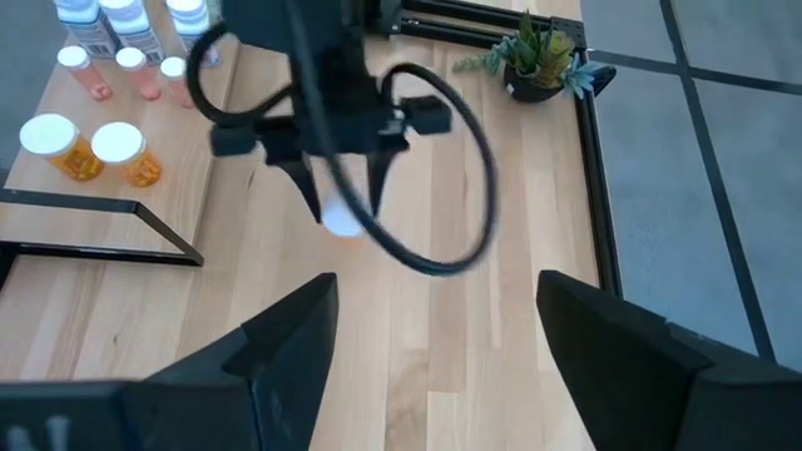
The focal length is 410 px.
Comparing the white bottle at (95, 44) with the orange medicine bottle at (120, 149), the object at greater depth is the white bottle.
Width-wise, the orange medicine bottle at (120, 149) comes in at 0.038 meters.
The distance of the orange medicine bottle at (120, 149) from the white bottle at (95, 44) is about 0.177 meters.
